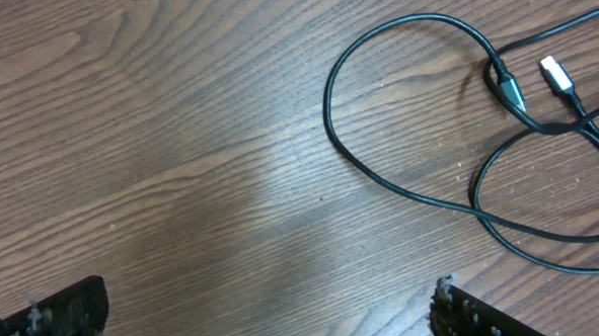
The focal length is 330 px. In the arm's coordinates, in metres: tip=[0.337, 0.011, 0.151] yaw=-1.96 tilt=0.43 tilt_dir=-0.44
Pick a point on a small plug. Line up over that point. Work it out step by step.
Small plug: pixel (556, 77)
Where the gripper would land: (269, 220)
Error right in the image ≈ 0.220 m
Error up in the image ≈ 0.113 m
Image right, in the arm's axes = (cos(yaw), sin(yaw)) = (cos(-1.96), sin(-1.96)) = (-0.379, -0.925)
Image up, in the arm's axes = (-sin(yaw), cos(yaw)) = (0.925, -0.379)
Move = error right · image right + error up · image up = 0.220 · (-0.379, -0.925) + 0.113 · (0.925, -0.379) = (0.021, -0.246) m
Target = tip + move = (0.337, 0.011) + (0.021, -0.246) = (0.358, -0.235) m
Length of the move = √(0.021² + (-0.246)²) = 0.247 m
Lined up before moving (within 0.02 m)? 0.247 ≥ 0.02, so no
